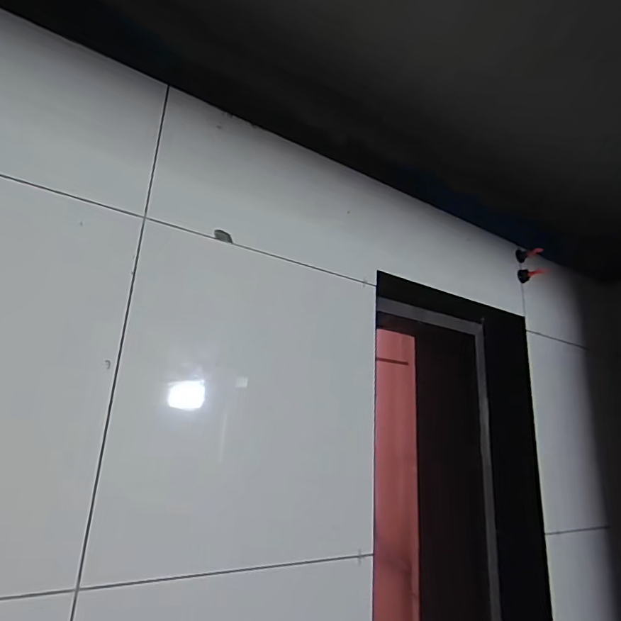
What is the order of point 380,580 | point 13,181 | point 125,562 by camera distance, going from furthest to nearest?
point 380,580 > point 125,562 > point 13,181

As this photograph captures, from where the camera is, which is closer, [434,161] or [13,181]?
[13,181]

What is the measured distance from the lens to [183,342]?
579mm

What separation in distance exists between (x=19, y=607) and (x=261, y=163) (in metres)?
0.603

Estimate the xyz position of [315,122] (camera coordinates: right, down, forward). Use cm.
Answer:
(1.0, -35.7, 81.9)

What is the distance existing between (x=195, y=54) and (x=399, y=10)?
1.156ft

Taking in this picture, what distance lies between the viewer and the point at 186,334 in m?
0.582

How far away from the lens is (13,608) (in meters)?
0.452

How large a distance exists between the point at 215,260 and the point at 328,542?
16.19 inches

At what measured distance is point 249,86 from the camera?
2.610ft

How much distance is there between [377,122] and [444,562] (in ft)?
3.048

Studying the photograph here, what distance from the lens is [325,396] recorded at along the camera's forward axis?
2.084ft

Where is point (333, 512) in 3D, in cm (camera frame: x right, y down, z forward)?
(3.2, 27.9, 59.5)

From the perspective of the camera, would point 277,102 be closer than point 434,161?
Yes

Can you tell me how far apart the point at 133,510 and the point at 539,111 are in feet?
3.166

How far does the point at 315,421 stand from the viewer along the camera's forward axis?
624 millimetres

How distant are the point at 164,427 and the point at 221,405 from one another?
77 mm

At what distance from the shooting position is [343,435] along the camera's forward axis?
0.628 metres

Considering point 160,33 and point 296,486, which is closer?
point 296,486

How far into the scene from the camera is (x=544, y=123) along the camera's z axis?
2.766 ft

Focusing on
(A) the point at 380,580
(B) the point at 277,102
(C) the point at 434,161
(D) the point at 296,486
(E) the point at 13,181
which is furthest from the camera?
(A) the point at 380,580

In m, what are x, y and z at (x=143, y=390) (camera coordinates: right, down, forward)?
(-0.214, 0.102, 0.553)

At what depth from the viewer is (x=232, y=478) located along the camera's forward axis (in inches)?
22.93
